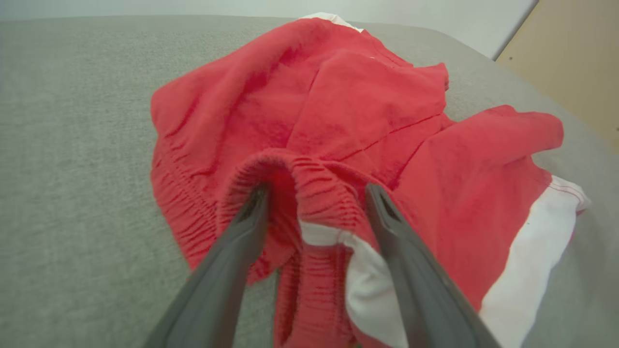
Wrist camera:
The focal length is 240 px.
- far object the point at (113, 175) vs the point at (155, 71): The point at (155, 71)
- the point at (569, 84) observed depth: 876 mm
- viewer distance to the point at (411, 273): 69 mm
- Euclidean the point at (113, 175)–the point at (411, 273): 138 mm
- proximity winner the point at (84, 237) vs the point at (244, 53): The point at (84, 237)
